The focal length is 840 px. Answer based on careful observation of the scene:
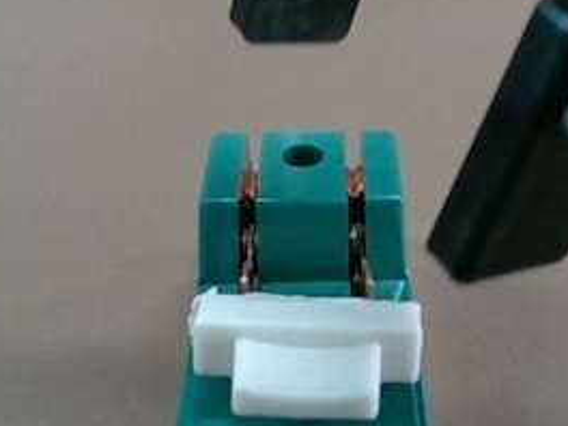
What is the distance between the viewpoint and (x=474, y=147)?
115 millimetres

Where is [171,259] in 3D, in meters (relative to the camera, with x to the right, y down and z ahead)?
(-0.029, 0.012, 0.220)

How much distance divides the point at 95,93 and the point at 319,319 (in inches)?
7.32

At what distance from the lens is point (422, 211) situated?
0.231m

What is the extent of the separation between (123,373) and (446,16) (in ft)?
0.706

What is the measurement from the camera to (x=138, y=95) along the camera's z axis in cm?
29.3

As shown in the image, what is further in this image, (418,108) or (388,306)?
(418,108)

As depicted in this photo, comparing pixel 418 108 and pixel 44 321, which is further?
pixel 418 108

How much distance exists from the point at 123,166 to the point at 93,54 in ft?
0.269

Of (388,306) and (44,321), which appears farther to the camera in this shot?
(44,321)

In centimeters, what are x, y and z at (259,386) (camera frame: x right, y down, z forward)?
(-0.3, 2.6, 12.8)

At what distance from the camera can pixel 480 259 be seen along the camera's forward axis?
0.385 ft

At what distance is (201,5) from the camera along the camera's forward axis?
0.355 meters

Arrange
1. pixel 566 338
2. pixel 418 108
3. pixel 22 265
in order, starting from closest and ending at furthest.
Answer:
pixel 566 338 < pixel 22 265 < pixel 418 108

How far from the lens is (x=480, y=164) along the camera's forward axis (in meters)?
0.113

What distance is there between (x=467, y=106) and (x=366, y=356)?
0.538 ft

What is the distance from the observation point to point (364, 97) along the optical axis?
0.935 feet

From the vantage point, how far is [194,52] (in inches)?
12.54

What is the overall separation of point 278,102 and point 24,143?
0.272ft

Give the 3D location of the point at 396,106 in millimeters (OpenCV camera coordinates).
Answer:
(38, -36, 279)

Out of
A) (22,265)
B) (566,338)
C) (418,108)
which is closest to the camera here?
(566,338)

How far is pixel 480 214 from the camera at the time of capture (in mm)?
114

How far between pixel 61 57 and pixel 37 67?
0.011m
